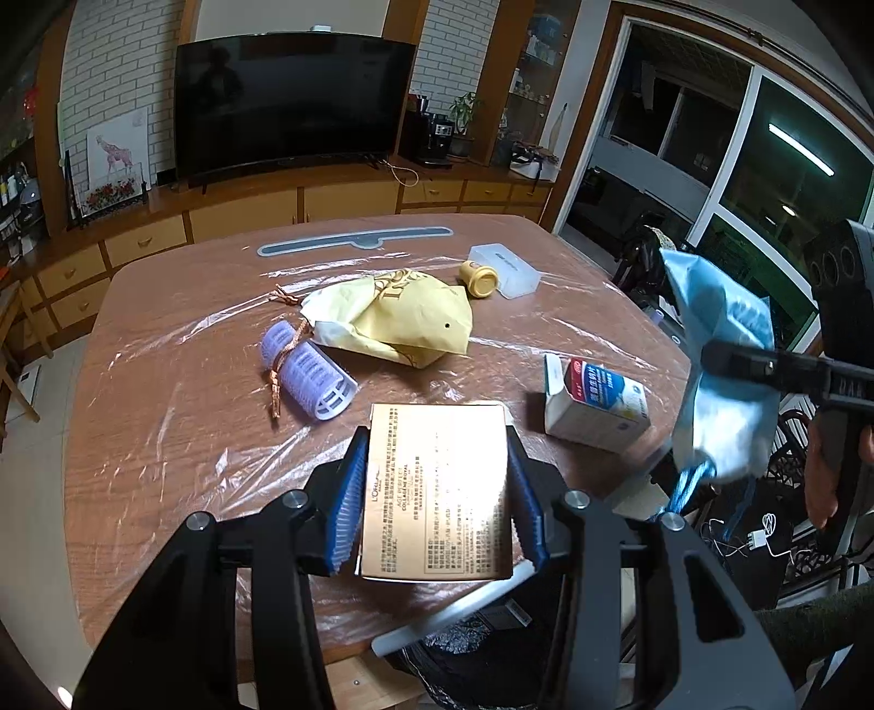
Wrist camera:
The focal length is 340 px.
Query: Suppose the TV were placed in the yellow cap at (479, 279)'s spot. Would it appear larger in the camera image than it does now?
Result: yes
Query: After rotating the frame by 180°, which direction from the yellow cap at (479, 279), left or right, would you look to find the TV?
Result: right
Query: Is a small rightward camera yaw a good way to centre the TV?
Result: no
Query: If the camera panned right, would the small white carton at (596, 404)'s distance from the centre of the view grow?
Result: no
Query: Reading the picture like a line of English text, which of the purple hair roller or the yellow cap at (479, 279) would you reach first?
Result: the purple hair roller
